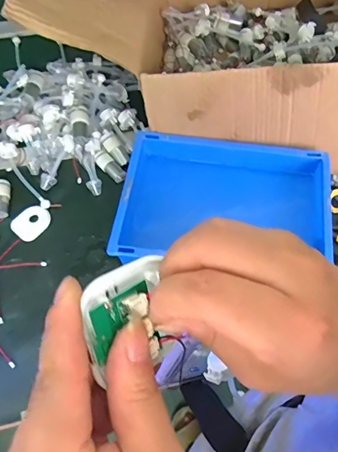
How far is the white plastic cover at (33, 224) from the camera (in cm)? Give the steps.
Endpoints: (18, 237), (48, 210)
True size ≈ 6.5 cm
Apparent size = √((48 - 18)² + (237 - 210)²) = 40 px
Focal length ≈ 400 px
Distance = focal length · true size / apparent size = 400 · 6.5 / 40 = 65.0 cm
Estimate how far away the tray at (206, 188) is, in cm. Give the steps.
Endpoints: (119, 198), (330, 197)
True size ≈ 34.0 cm
Apparent size = √((330 - 119)² + (198 - 197)²) = 211 px
Distance = focal length · true size / apparent size = 400 · 34.0 / 211 = 64.5 cm
